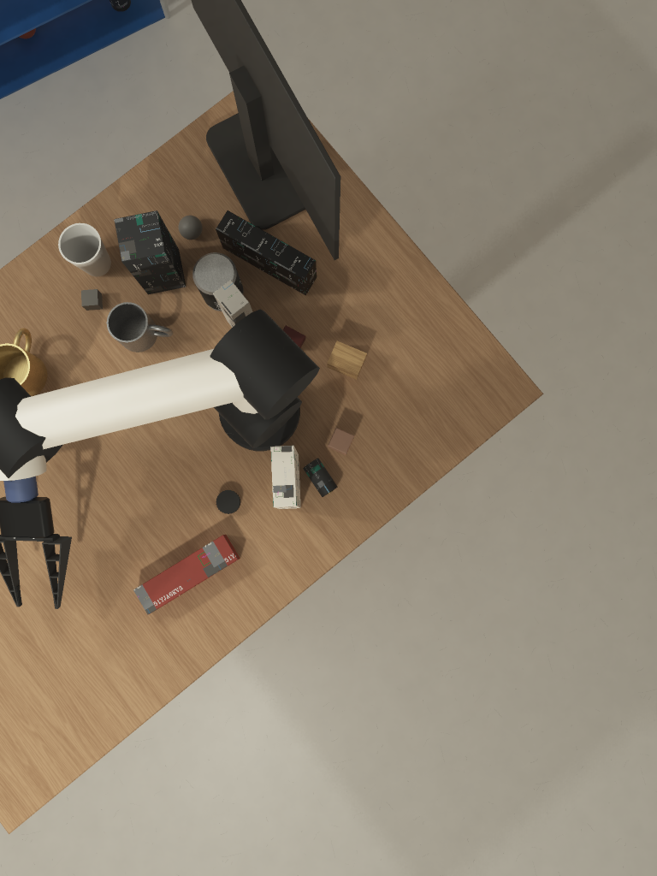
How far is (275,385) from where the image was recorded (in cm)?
109.3

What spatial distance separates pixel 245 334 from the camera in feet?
3.611

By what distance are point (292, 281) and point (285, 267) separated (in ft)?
0.161

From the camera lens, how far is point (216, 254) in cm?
134.1

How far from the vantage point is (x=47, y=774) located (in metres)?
1.359

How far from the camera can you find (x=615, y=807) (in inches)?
82.99

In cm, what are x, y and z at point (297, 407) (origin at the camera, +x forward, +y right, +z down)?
(128.4, -5.0, -4.9)

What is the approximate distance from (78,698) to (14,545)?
29.8 cm

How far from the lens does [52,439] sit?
118.4cm

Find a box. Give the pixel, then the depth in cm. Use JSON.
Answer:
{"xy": [186, 574], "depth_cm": 135.7}

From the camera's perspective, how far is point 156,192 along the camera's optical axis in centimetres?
146.8

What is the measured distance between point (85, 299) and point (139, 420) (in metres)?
0.370

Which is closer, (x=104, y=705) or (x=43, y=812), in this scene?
(x=104, y=705)

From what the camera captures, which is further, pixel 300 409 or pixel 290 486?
pixel 300 409

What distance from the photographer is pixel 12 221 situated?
2286mm

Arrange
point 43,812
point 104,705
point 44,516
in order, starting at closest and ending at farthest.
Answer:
1. point 44,516
2. point 104,705
3. point 43,812

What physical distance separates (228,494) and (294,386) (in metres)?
0.355

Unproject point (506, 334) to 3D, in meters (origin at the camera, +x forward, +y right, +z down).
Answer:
(2.245, 0.501, -0.292)
